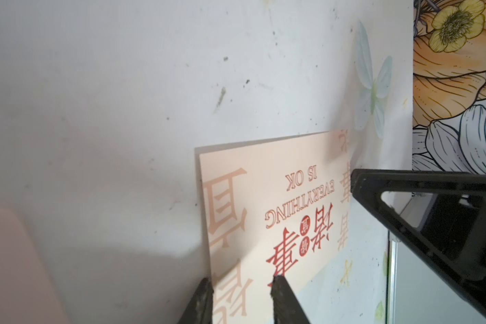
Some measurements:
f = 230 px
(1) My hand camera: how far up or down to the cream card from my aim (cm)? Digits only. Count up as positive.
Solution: 1.8
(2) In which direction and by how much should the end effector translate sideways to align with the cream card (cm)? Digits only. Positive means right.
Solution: 1.7
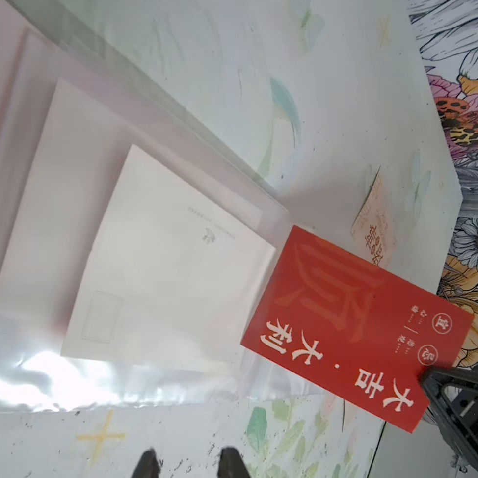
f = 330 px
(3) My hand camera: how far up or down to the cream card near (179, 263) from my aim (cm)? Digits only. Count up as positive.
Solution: 1.2
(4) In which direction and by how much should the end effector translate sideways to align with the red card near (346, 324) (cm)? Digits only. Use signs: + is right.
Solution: 11.2
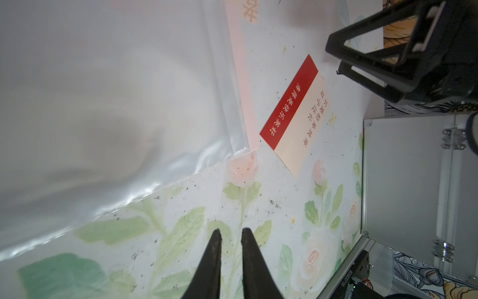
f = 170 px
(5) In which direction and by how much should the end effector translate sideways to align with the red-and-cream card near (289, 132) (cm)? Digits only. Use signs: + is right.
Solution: 7.7
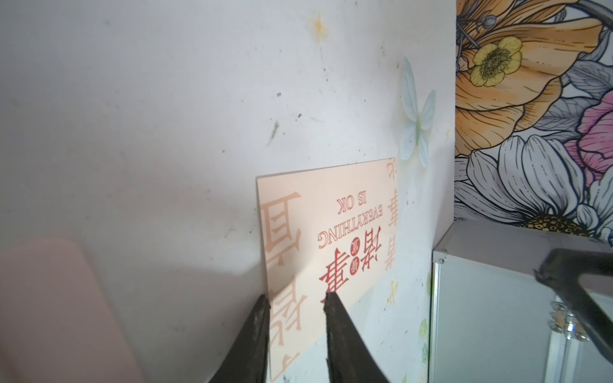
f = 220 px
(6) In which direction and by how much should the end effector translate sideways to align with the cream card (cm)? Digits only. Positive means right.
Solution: 1.7
